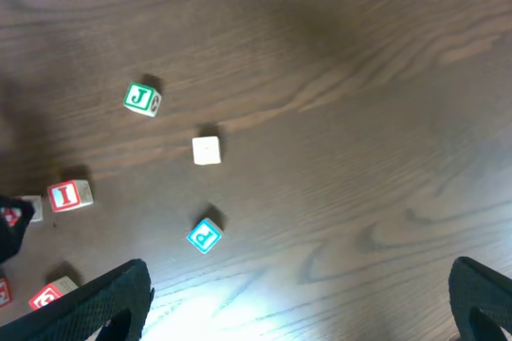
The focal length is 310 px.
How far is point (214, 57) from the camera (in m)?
0.41
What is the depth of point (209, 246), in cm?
36.8
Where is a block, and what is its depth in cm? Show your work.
Position in the image: (142, 98)
Edge pixels: (138, 113), (147, 87)
Size in pixels = sqrt((147 - 138)^2 + (113 - 87)^2) = 28 px
Real size: about 3.3 cm
Depth = focal length * real size / size in pixels = 310 * 3.3 / 28 = 36.5 cm
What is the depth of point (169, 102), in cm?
40.1
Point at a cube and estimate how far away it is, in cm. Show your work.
Position in the image: (206, 235)
Edge pixels: (195, 245), (216, 225)
Size in pixels = sqrt((216 - 195)^2 + (245 - 225)^2) = 29 px
Real size: about 3.4 cm
Depth = focal length * real size / size in pixels = 310 * 3.4 / 29 = 36.3 cm
